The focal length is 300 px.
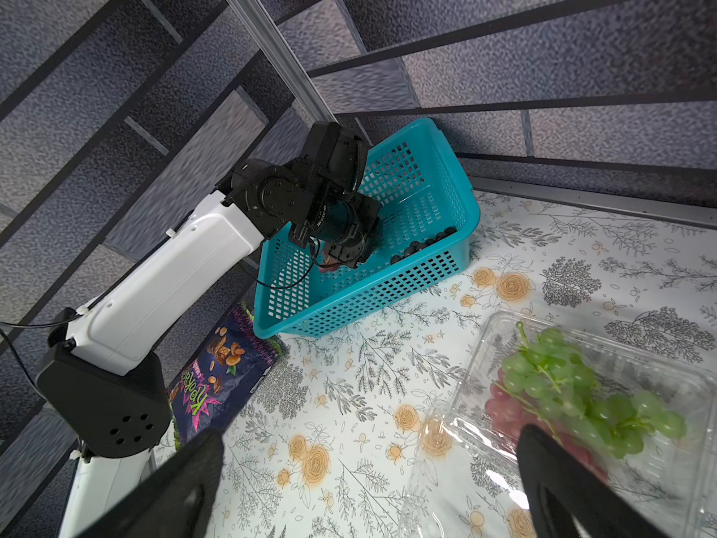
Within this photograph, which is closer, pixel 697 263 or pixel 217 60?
pixel 697 263

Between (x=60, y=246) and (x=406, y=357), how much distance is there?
1.894 ft

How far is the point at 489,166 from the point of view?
1.642 ft

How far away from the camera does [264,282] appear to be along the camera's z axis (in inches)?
19.84

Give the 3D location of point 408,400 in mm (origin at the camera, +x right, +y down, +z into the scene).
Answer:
(65, 156, 381)

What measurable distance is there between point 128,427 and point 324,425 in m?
0.232

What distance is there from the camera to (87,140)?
487mm

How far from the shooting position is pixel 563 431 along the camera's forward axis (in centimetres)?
24.4

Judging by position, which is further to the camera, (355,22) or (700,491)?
(355,22)

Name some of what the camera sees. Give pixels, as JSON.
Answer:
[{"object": "clear container", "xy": [677, 447]}]

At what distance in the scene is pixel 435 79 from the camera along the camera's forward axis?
1.459 feet

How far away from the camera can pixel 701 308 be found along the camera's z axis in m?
0.272

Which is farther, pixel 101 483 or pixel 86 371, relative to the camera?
pixel 101 483

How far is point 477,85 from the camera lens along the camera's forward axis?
0.412 meters

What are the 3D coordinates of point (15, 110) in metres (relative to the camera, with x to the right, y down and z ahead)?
(-0.481, -0.207, 0.436)

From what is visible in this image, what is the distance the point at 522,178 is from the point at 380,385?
36.9 centimetres

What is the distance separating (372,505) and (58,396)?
0.317 metres

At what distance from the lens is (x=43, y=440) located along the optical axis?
0.567m
